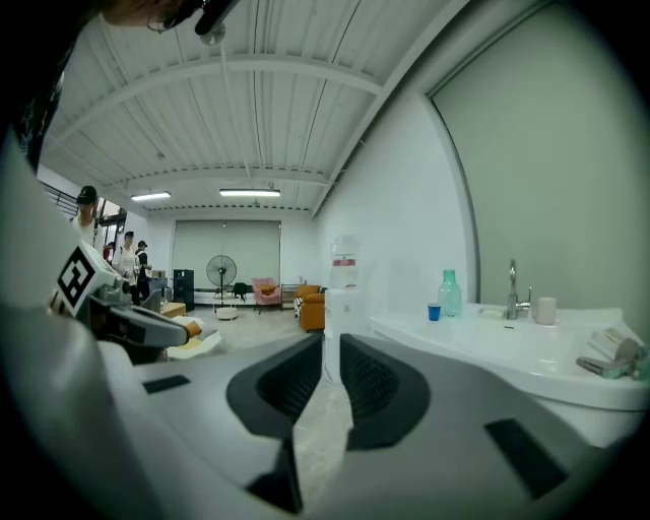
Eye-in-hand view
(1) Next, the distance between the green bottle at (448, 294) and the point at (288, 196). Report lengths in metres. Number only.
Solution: 3.85
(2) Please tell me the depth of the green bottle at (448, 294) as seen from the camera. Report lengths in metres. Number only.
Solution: 0.65
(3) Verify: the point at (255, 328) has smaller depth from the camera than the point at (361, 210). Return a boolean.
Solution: False
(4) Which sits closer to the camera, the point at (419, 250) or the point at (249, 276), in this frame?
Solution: point at (419, 250)
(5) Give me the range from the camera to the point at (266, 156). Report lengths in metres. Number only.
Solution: 2.26
